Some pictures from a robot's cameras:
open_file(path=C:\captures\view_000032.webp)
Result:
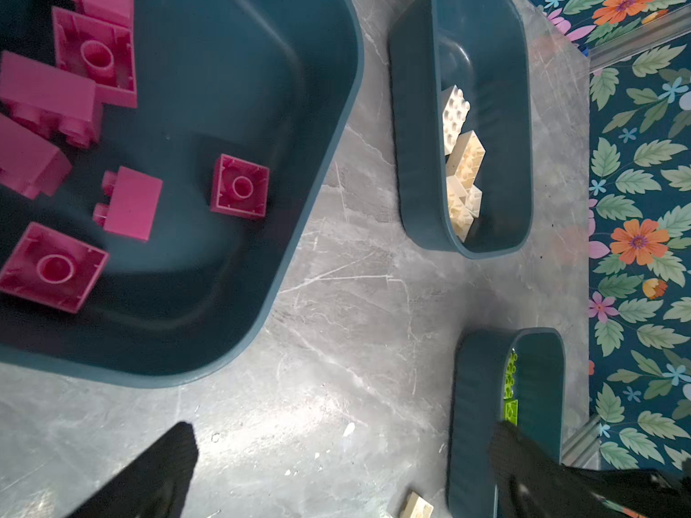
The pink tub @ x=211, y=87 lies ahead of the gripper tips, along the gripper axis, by 7in.
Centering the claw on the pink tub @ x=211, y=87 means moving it 4in to the left and 4in up.
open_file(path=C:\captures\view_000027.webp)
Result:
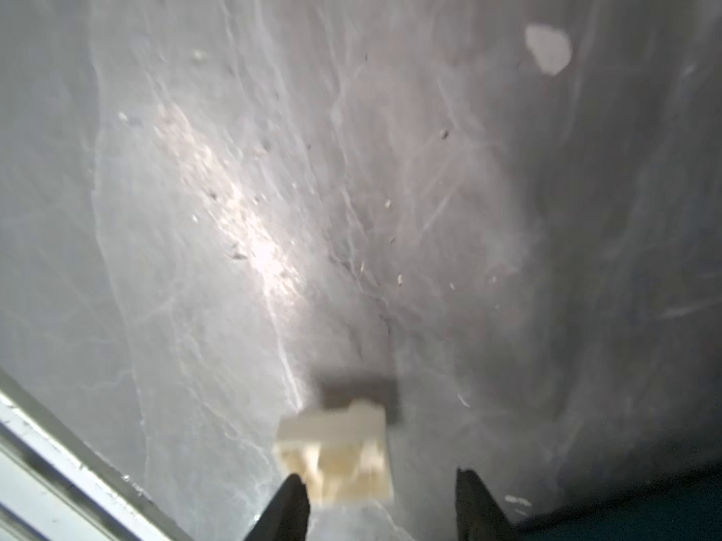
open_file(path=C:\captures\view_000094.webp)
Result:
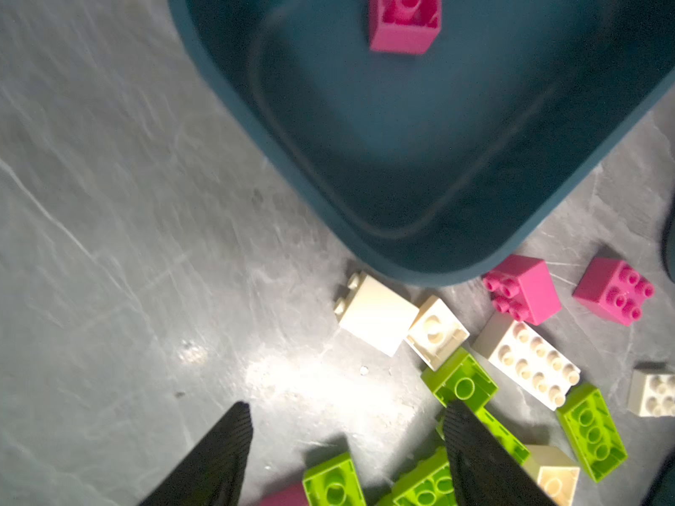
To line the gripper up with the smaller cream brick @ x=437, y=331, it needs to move 2in to the right.
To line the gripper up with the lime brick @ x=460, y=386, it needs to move 3in to the right.
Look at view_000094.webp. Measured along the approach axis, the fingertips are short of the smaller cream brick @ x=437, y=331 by 3in.
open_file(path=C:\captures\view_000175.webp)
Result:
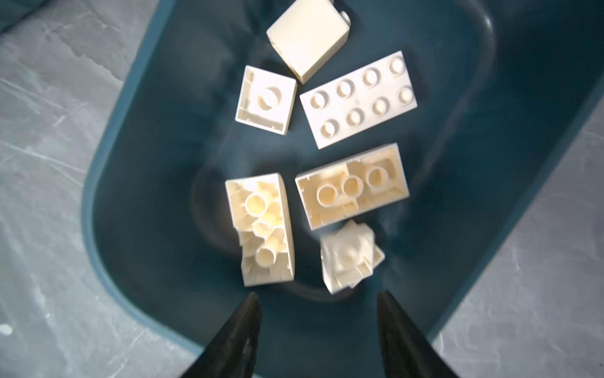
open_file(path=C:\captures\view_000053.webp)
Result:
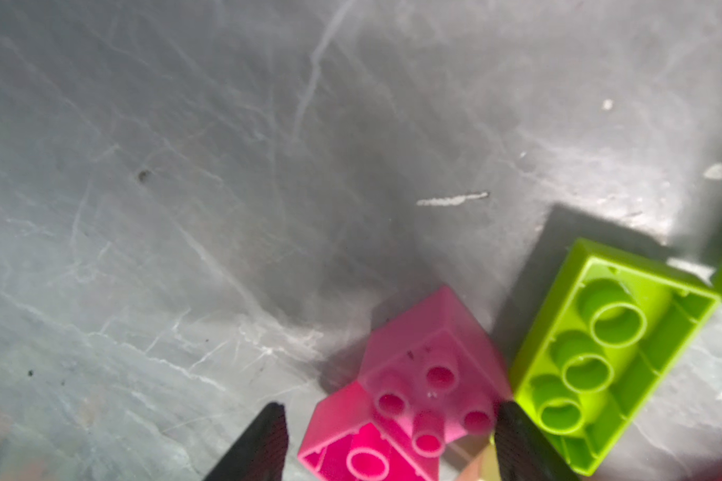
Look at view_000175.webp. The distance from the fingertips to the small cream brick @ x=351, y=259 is 2in.
